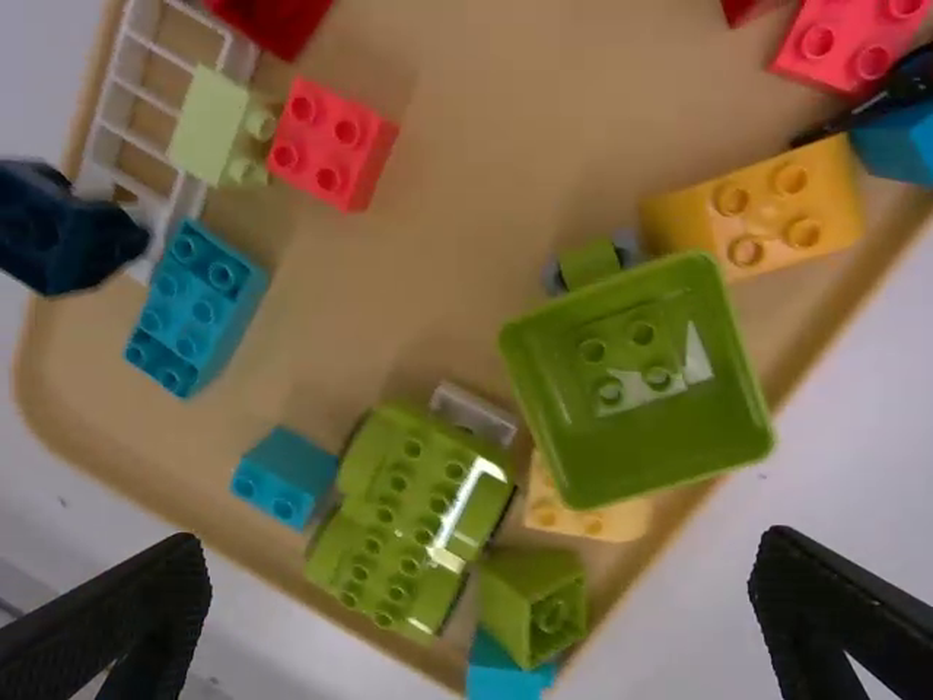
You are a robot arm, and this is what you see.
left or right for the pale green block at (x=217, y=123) left
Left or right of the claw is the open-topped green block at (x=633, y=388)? right
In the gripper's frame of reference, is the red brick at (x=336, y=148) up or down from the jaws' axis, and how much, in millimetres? 52 mm up
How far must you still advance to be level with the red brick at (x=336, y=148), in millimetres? 127 mm
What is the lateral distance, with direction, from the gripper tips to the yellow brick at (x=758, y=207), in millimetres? 83 mm to the right
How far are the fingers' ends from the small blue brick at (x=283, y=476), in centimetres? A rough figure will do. 14 cm
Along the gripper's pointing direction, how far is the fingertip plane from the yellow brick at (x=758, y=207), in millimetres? 101 mm
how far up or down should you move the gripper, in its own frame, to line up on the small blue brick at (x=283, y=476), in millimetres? 63 mm down
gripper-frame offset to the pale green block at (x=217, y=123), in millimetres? 84 mm to the left; 60 mm up; 124 mm forward
